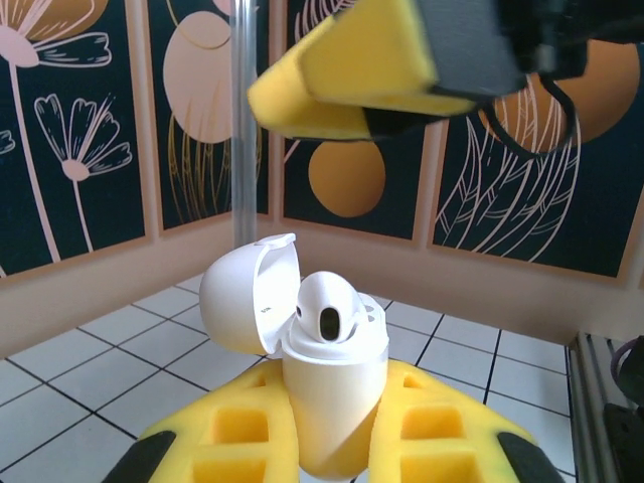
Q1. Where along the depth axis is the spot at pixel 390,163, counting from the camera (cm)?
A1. about 79.2cm

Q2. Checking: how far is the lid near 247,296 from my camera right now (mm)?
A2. about 71mm

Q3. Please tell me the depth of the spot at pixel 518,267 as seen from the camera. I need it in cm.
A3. about 72.5cm

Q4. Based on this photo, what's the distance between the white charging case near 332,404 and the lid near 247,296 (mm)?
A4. about 25mm

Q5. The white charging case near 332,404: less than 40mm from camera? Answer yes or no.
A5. no

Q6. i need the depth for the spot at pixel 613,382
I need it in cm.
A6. about 56.5cm

